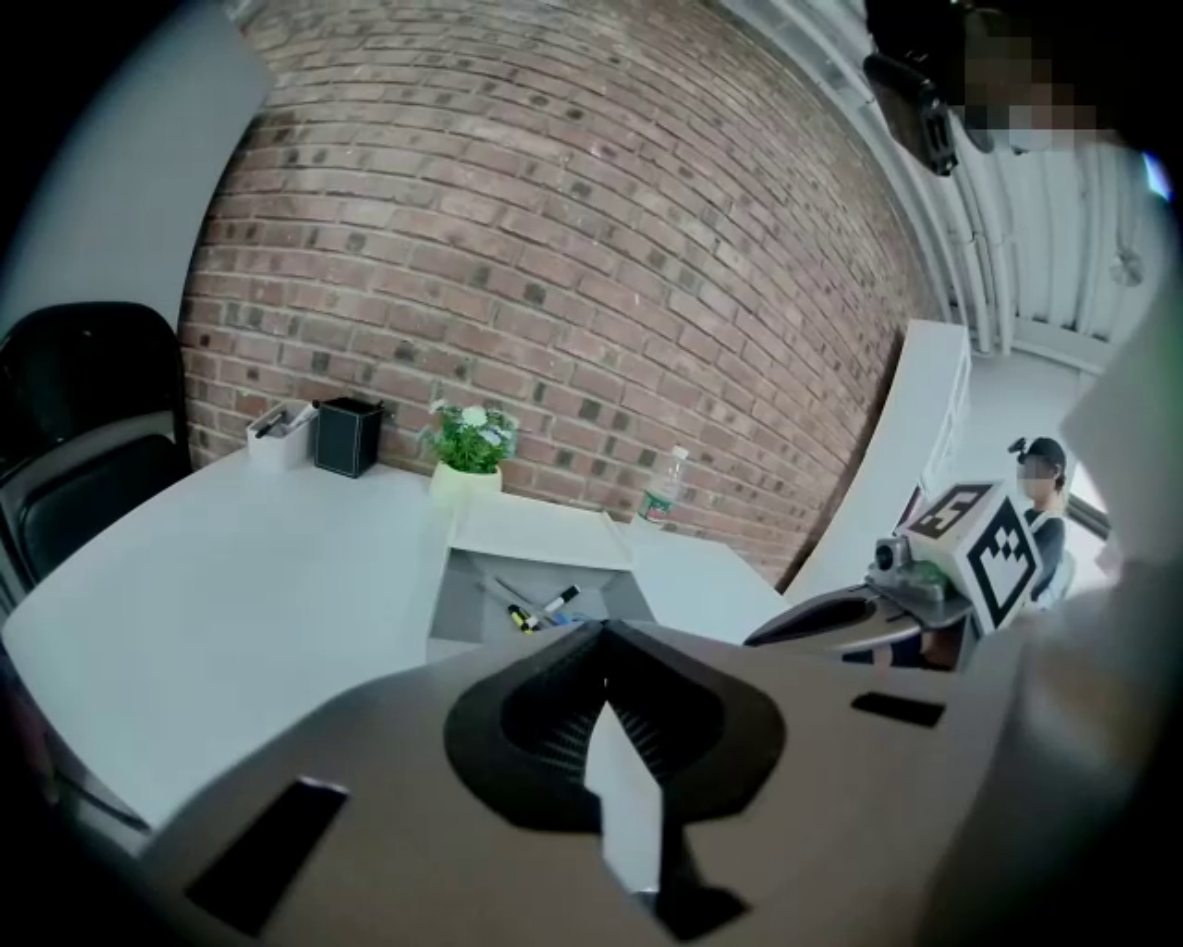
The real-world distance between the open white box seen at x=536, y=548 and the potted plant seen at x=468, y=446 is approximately 8.5 inches.
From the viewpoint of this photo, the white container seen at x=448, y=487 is 16.7 inches away.
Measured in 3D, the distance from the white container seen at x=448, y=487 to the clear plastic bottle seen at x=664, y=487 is 16.1 inches.
